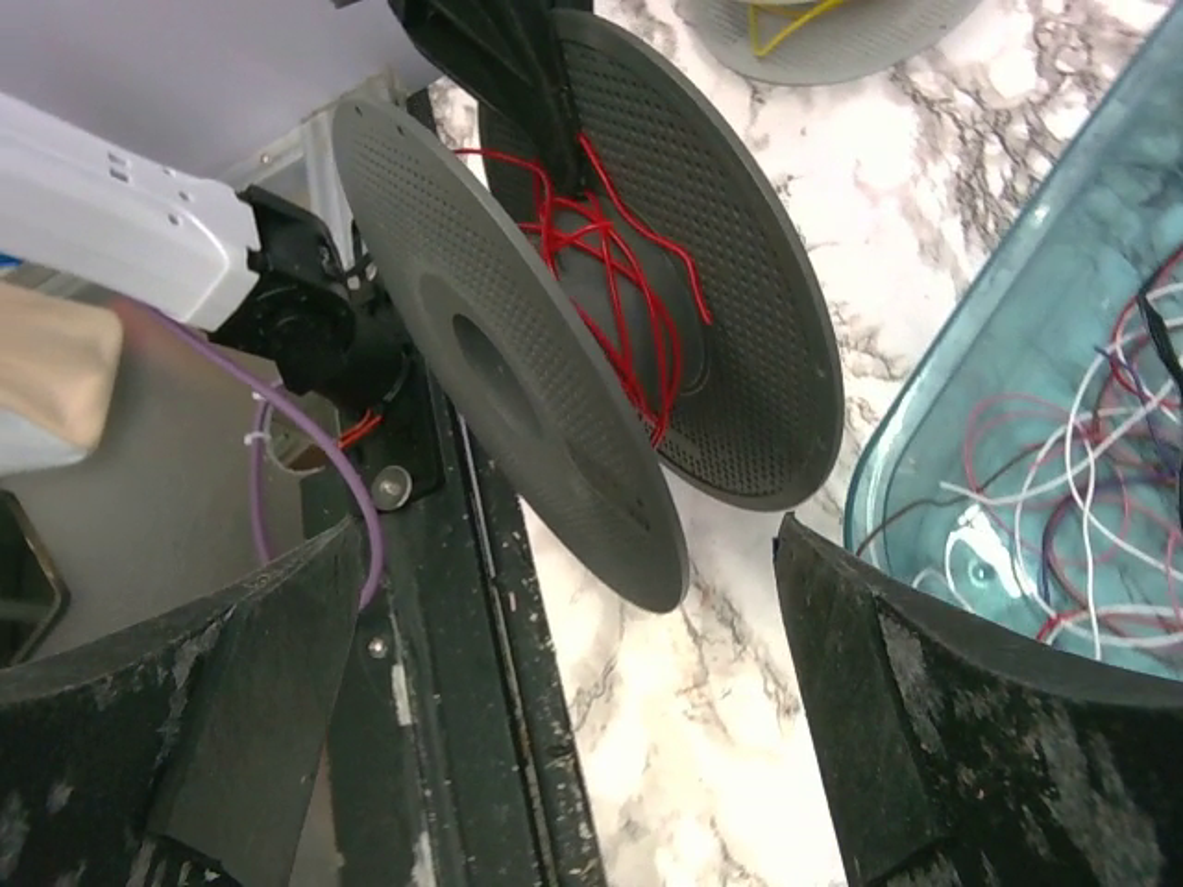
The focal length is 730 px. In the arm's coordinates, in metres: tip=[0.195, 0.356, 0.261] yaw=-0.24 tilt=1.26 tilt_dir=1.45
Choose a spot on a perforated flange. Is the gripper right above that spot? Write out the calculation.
Perforated flange: pixel (753, 438)
Spot straight below the gripper: (760, 651)
Error right in the image ≈ 0.024 m
Error up in the image ≈ 0.061 m
Image right, in the arm's axes = (cos(yaw), sin(yaw)) = (cos(-0.24), sin(-0.24)) = (0.971, -0.238)
Image up, in the arm's axes = (-sin(yaw), cos(yaw)) = (0.238, 0.971)
Move = error right · image right + error up · image up = 0.024 · (0.971, -0.238) + 0.061 · (0.238, 0.971) = (0.038, 0.054) m
Goal = tip + move = (0.195, 0.356) + (0.038, 0.054) = (0.233, 0.410) m
Length of the move = √(0.038² + 0.054²) = 0.066 m
Lined up (within 0.02 m)? 0.066 ≥ 0.02, so no
